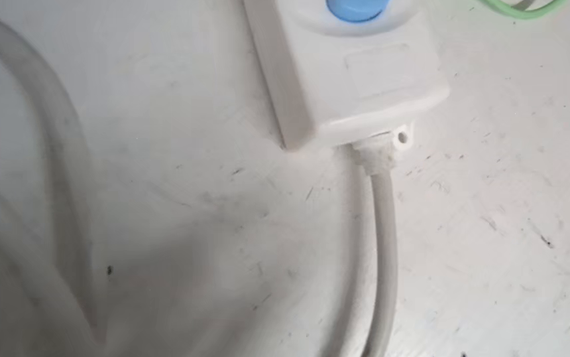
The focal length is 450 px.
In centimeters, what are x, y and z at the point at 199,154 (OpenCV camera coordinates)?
(-2.4, -0.7, 14.1)

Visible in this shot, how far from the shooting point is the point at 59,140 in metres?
0.132

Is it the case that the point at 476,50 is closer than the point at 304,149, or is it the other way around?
the point at 304,149

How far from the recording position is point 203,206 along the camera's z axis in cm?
14.0

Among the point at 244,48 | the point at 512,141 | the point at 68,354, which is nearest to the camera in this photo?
the point at 68,354

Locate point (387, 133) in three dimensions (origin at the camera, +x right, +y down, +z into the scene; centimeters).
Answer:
(3.5, -1.4, 14.7)

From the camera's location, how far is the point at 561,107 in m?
0.186

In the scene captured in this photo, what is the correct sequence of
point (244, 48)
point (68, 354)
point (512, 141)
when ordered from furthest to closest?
point (512, 141)
point (244, 48)
point (68, 354)

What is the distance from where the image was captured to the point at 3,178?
5.07 inches

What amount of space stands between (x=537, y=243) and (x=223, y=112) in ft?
0.440

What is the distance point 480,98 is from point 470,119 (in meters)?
0.011

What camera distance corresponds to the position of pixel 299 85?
128mm

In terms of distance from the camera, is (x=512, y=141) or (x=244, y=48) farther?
(x=512, y=141)

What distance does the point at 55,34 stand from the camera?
0.445ft

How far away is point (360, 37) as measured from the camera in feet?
0.429

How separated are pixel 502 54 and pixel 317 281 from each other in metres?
0.122

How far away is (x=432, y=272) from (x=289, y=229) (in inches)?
2.17

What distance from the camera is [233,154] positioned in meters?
0.144

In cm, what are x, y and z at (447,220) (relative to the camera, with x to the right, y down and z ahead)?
(6.1, 1.5, 16.1)

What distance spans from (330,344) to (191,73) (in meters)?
0.089

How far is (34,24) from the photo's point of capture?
5.30 inches

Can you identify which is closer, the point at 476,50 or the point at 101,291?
the point at 101,291

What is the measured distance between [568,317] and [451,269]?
6.2cm
